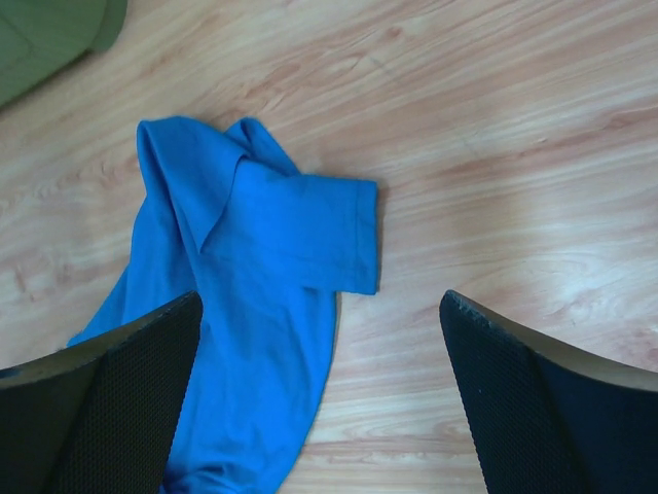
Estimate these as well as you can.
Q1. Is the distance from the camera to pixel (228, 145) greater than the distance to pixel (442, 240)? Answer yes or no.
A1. Yes

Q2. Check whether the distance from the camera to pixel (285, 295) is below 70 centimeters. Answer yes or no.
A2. Yes

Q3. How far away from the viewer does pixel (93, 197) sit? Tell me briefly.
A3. Close to 43 centimeters.

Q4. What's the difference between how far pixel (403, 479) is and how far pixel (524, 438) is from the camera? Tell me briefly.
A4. Roughly 22 centimeters.

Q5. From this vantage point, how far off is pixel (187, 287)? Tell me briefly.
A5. It's 37 centimeters away.

